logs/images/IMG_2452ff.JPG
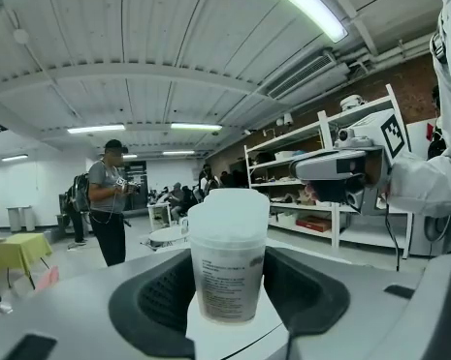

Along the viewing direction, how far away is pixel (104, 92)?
Approximately 2.01 meters.

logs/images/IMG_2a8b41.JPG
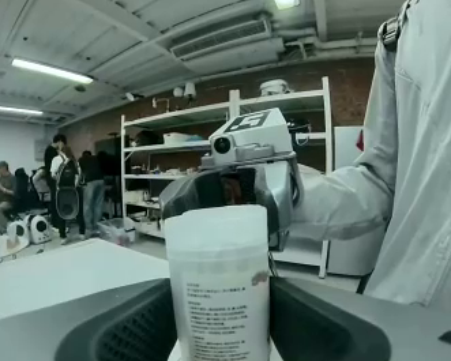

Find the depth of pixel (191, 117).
3.05 meters from the camera.

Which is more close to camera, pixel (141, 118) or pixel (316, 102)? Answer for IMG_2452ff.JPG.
pixel (316, 102)

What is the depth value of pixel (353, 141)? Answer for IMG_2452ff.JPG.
The depth is 0.19 meters.

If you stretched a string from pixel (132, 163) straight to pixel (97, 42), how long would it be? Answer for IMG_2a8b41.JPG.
About 2.24 meters.

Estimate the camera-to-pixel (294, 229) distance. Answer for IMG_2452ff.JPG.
Somewhere near 2.60 meters.

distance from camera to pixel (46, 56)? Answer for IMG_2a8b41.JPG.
Somewhere near 2.41 meters.

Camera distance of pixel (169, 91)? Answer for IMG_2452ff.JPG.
The camera is 2.51 meters from pixel (169, 91).

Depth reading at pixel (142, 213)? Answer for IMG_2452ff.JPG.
Depth: 6.52 meters.

